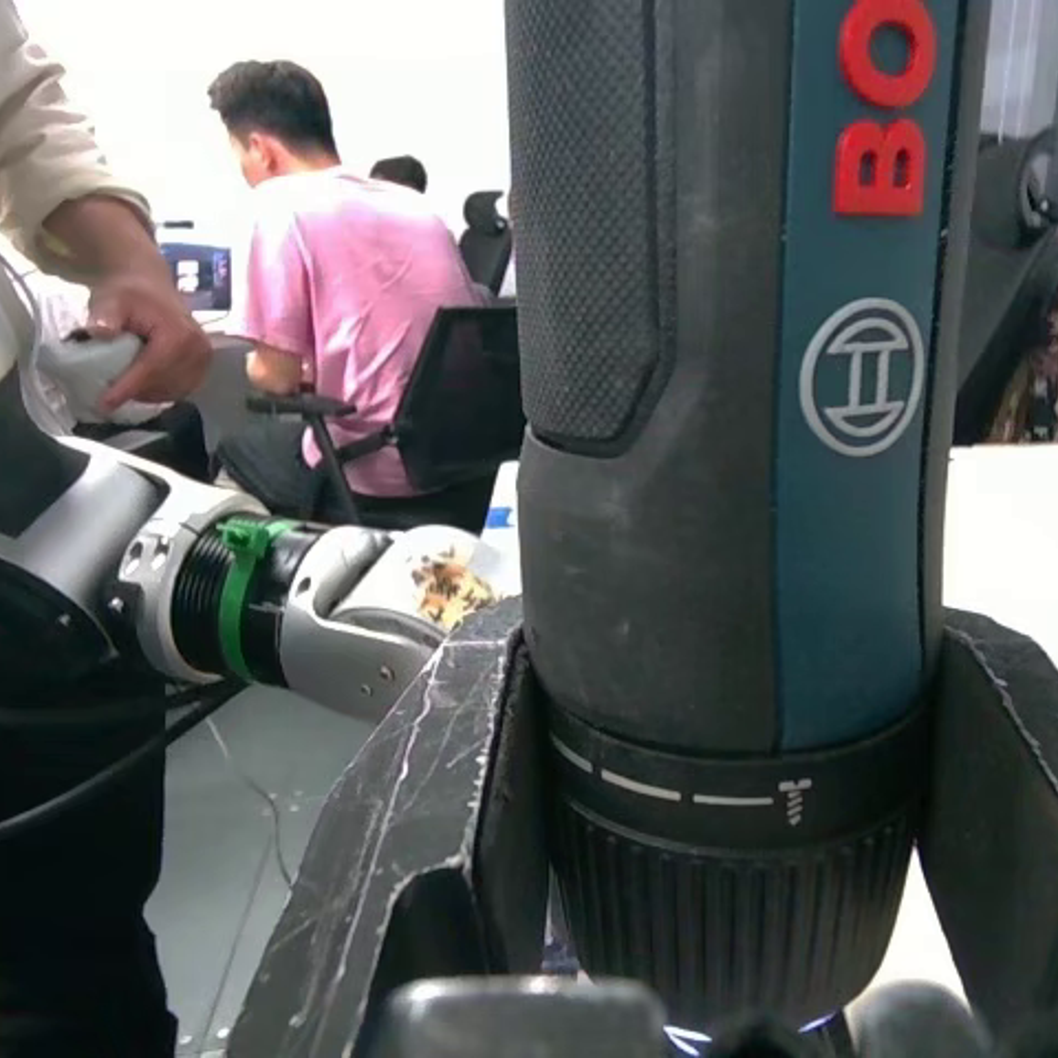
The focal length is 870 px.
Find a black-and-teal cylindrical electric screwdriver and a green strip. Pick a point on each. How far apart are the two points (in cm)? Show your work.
Black-and-teal cylindrical electric screwdriver: at (739, 170), depth: about 5.8 cm
Green strip: at (250, 538), depth: about 26.1 cm
Offset across the image: about 13.2 cm
Depth offset = 26.1 - 5.8 = 20.3 cm
Total distance = sqrt(offset across the image^2 + depth offset^2) = sqrt(13.2^2 + 20.3^2) = 24.2 cm
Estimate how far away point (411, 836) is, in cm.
5.9
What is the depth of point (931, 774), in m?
0.082
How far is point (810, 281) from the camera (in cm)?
6.0
